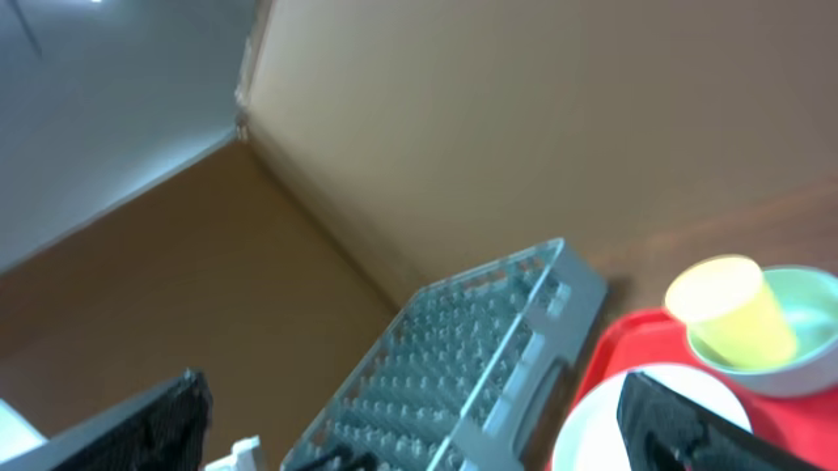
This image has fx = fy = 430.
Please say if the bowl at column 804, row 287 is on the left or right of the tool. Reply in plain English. From what I can see, right.
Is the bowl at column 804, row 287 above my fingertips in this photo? Yes.
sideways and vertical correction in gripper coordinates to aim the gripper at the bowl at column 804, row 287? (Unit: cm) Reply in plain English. Go 34.0 centimetres right and 12.5 centimetres down.
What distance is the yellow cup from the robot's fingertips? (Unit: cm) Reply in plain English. Roughly 36.6 centimetres.
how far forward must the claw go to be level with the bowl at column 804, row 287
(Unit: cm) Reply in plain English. 24.8 centimetres ahead.
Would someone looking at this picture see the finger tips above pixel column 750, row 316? No.
